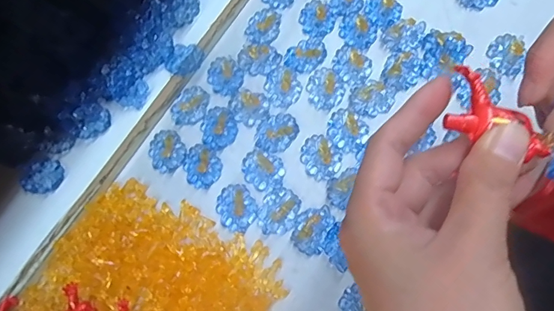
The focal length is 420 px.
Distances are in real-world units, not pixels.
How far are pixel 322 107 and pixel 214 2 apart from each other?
5.63 inches

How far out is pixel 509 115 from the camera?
0.537 ft

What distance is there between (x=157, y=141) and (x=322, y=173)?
0.142m

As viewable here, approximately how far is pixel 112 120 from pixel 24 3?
4.55 inches

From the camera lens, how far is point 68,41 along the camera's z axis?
13.47 inches

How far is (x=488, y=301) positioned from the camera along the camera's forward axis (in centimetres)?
12.8

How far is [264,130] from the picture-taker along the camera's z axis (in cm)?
34.8

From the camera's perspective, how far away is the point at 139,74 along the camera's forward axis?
0.349 m

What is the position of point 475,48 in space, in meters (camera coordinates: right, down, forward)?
(0.168, -0.090, 0.353)

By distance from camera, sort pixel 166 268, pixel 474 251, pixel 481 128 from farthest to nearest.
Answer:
1. pixel 166 268
2. pixel 481 128
3. pixel 474 251

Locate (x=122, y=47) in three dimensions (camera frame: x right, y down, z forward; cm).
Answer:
(-12.9, -9.0, 35.1)

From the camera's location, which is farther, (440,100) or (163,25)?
(163,25)

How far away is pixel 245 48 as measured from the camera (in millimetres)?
374

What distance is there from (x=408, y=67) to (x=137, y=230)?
256 millimetres

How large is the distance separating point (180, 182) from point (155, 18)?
0.463 ft

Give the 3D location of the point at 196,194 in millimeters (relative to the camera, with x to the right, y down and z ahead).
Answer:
(-66, 32, 340)

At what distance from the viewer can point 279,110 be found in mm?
355

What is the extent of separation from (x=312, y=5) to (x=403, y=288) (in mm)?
304

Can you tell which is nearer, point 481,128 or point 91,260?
point 481,128

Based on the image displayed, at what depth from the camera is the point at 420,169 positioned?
18.2cm

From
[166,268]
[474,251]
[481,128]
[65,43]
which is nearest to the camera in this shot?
[474,251]

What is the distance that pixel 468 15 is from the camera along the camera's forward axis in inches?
14.44

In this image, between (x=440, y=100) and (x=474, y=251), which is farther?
(x=440, y=100)
